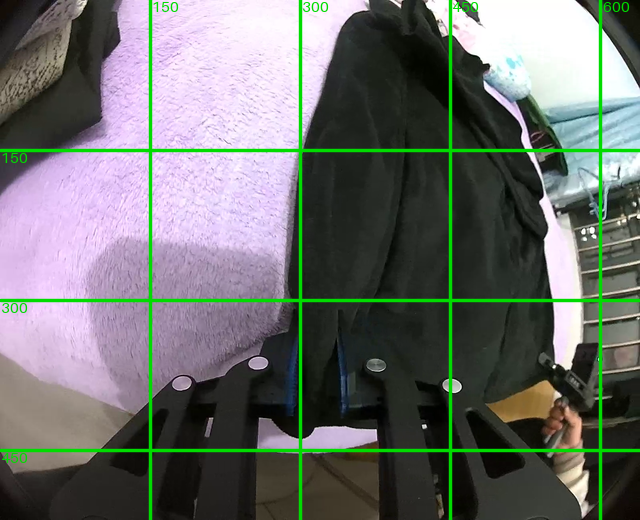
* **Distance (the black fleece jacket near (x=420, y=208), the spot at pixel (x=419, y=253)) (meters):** 0.033
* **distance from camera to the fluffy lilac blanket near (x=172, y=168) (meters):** 0.097
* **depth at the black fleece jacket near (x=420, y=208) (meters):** 0.163
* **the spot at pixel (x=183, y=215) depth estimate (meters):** 0.099
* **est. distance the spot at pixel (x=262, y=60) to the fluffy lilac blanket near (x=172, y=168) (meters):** 0.098
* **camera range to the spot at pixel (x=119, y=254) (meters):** 0.085
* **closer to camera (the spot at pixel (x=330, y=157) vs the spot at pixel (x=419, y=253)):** spot at pixel (x=330, y=157)
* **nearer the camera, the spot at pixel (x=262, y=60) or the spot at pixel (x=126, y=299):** spot at pixel (x=126, y=299)
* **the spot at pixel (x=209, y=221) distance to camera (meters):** 0.105
